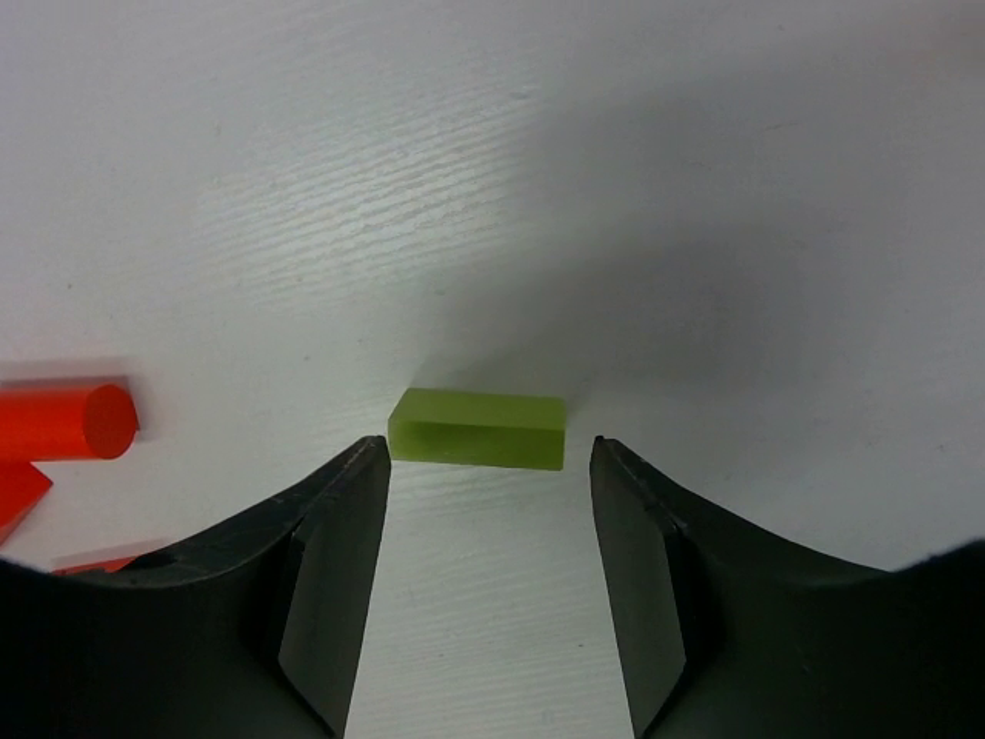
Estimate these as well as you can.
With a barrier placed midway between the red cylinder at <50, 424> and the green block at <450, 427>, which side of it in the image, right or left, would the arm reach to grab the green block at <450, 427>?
right
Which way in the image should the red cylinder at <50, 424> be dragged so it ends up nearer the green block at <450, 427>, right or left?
right
